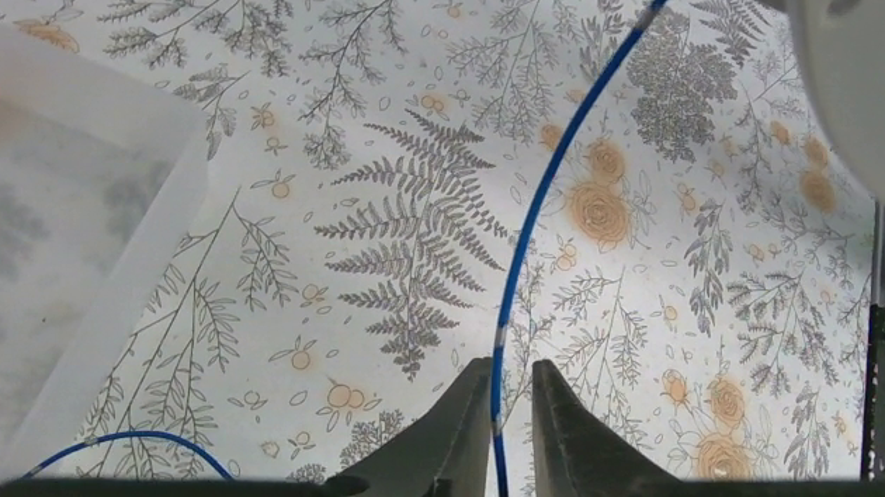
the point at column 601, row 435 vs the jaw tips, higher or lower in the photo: lower
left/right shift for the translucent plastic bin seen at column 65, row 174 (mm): left by 200
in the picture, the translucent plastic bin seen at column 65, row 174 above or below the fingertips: above
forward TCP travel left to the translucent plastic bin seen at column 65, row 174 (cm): 13
